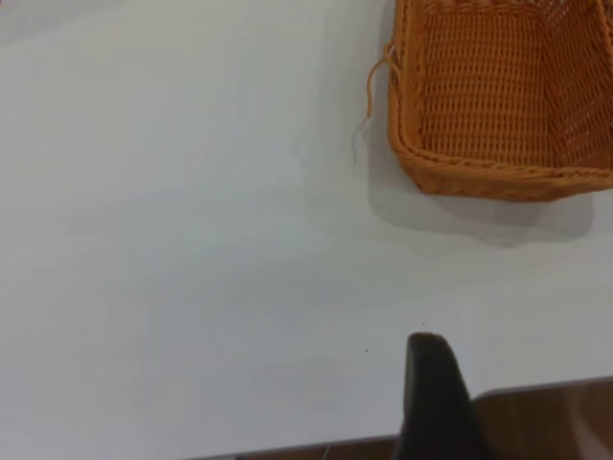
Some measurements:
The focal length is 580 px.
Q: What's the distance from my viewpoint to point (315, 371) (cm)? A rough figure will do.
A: 48
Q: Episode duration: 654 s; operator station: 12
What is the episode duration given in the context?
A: The episode duration is 654 s.
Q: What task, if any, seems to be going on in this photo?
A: Unclear; possibly approaching a container
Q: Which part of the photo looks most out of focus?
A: The dark shape at the bottom edge looks the blurriest.
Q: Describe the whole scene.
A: A mostly bare white tabletop fills the view, with an empty brown woven basket near the upper right. A blurry dark shape, probably part of a gripper, pokes in at the bottom edge. Past the table's near edge, a brownish area is visible at the lower right.
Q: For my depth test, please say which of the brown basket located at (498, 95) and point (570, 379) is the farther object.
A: brown basket located at (498, 95)
